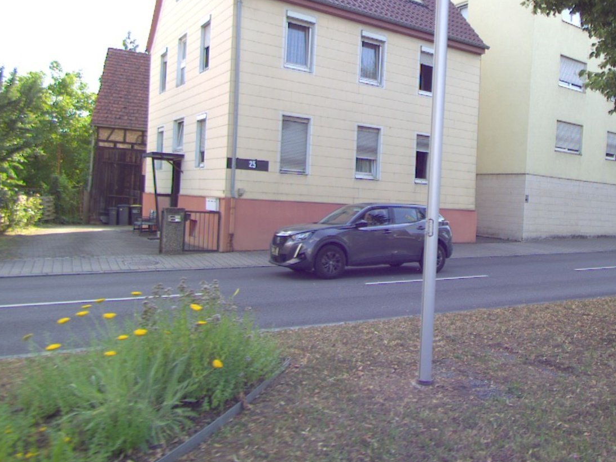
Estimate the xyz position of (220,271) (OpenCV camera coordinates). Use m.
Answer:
(-1.76, 0.79, 11.92)

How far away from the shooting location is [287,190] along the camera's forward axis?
16261 millimetres

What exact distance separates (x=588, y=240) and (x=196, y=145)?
15.2m

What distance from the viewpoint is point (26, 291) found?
9326 mm

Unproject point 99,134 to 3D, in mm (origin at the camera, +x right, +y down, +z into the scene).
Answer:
(-10620, -4838, 30385)

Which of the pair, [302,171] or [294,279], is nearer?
[294,279]

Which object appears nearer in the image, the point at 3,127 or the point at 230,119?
the point at 230,119

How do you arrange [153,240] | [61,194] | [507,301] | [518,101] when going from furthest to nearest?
[61,194] → [518,101] → [153,240] → [507,301]

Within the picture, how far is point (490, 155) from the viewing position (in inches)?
889

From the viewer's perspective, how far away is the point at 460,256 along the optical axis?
1283 cm

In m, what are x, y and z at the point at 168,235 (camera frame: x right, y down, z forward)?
(-3.51, 0.10, 14.91)

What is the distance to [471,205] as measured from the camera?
19.8m

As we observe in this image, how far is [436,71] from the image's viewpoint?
4.04 m

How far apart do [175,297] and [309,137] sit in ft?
28.8

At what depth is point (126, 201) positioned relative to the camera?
101ft

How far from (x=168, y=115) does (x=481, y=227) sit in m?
13.1

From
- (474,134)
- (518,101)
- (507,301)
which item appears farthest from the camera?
(518,101)

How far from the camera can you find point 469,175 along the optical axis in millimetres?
19597

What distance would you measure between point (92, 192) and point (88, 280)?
2129cm

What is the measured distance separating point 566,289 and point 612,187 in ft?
60.1

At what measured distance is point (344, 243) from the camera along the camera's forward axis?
11.6 metres

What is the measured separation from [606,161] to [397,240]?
56.5 ft
